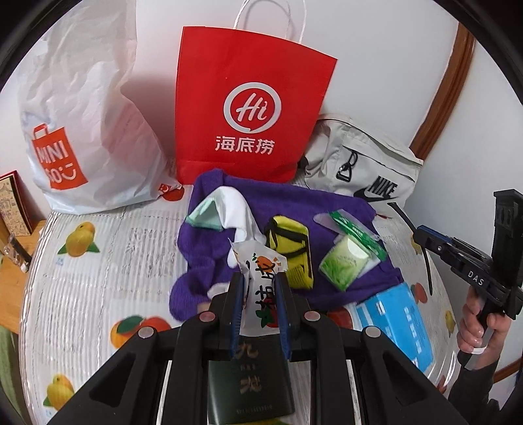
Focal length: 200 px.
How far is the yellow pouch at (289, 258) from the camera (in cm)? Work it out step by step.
True size: about 10.2 cm
Opposite edges: (285, 216), (293, 288)
Size in the image = sqrt((293 - 285)^2 + (288 - 216)^2) = 72 px
Depth = focal length * true size / size in the image = 200 * 10.2 / 72 = 28.3 cm
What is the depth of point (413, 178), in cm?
39.8
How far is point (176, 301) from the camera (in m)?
0.19
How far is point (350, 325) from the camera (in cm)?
24.9
